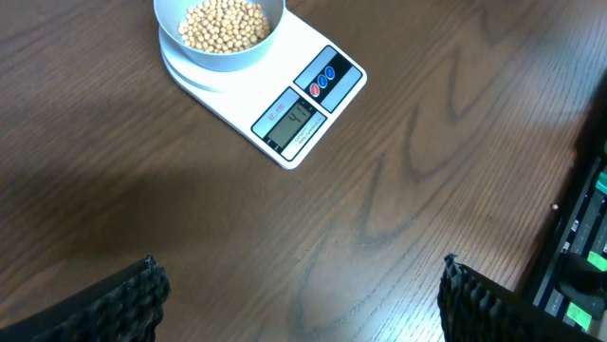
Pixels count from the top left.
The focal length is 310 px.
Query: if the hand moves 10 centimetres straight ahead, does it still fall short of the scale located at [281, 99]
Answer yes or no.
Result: yes
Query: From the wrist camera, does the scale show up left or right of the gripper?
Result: left
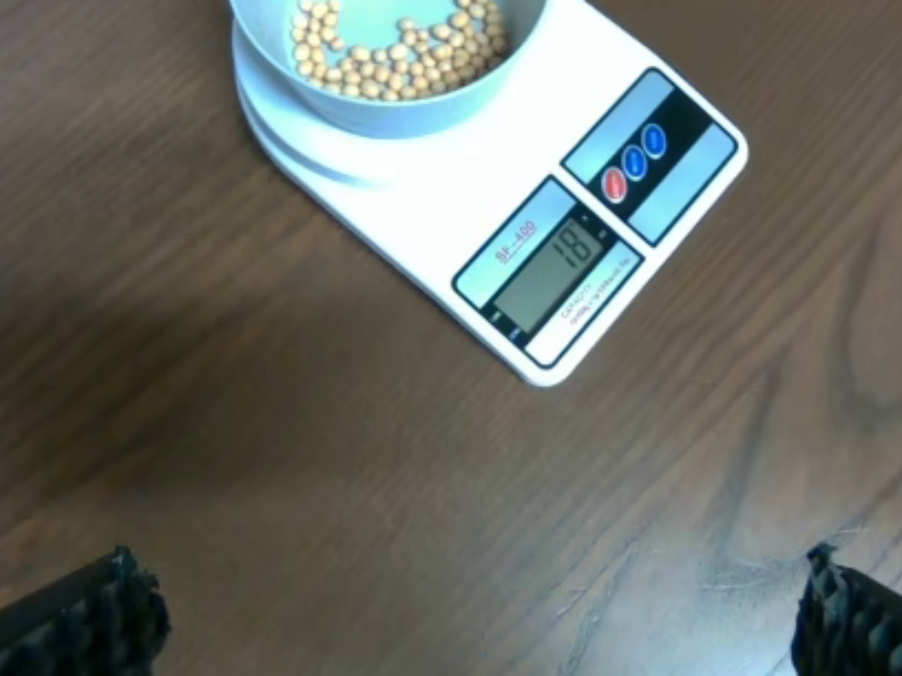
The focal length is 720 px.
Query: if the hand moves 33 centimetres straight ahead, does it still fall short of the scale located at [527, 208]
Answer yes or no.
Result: no
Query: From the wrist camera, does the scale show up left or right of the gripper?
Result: right
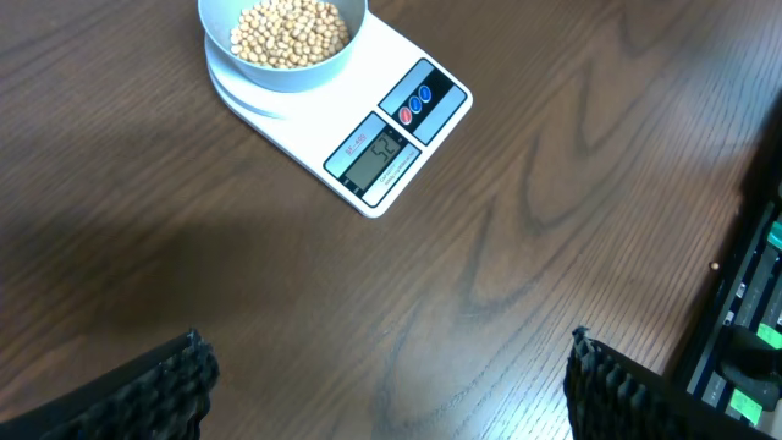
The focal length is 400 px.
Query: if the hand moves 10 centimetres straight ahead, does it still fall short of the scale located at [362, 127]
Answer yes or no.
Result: yes
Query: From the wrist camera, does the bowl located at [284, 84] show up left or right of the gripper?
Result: left
